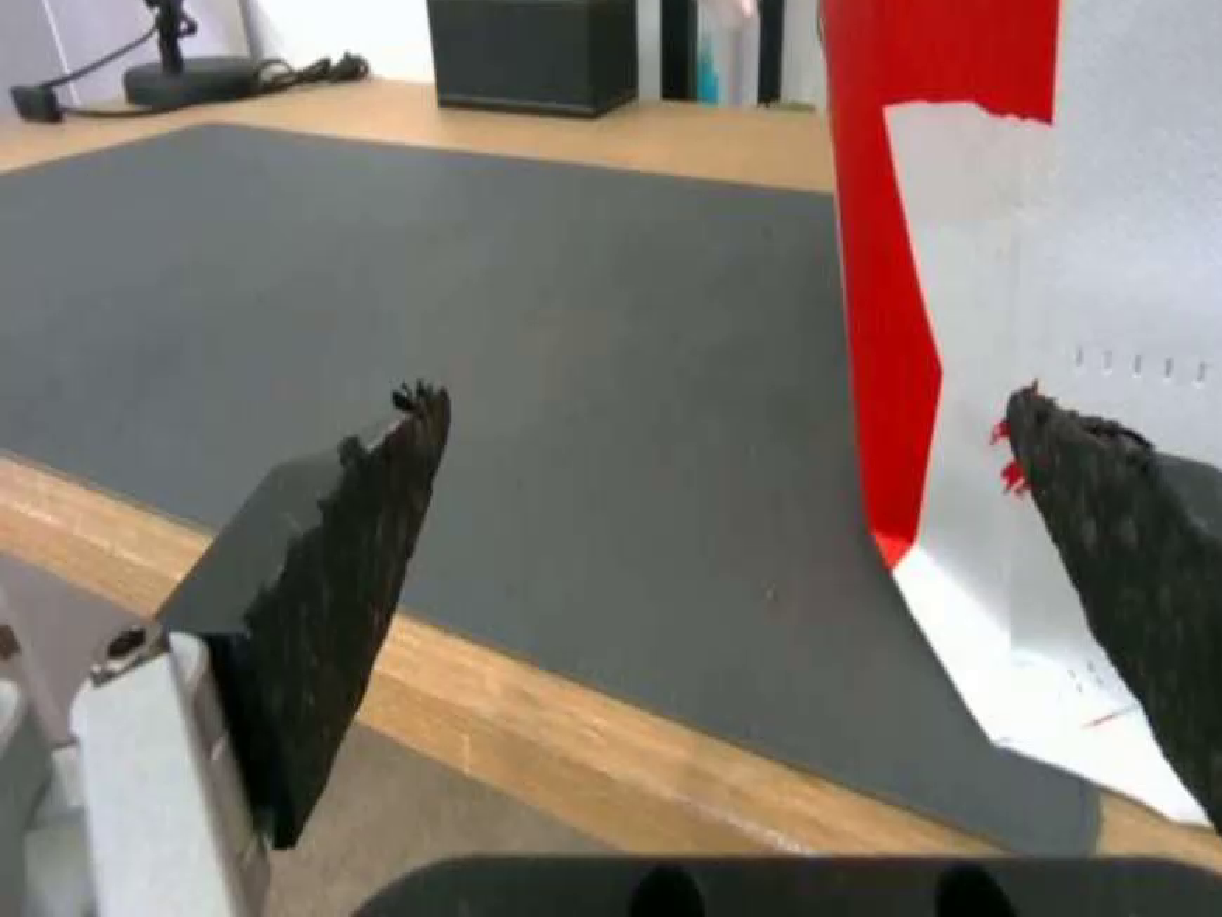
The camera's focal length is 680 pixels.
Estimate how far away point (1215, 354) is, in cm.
16.0
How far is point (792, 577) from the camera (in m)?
0.231
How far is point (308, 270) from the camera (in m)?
0.427
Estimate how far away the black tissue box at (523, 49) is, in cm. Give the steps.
Actual size ≈ 22.7 cm
Opposite edges: (433, 49), (635, 49)
Size in pixels = 635 - 433 = 202 px
Distance = focal length * actual size / size in pixels = 680 * 22.7 / 202 = 76.4 cm
